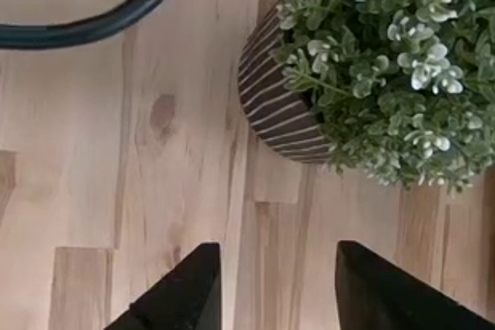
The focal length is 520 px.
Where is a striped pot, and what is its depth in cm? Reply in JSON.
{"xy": [281, 117], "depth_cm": 33.1}
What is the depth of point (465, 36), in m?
0.209
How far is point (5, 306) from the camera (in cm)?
35.3
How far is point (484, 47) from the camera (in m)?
0.204
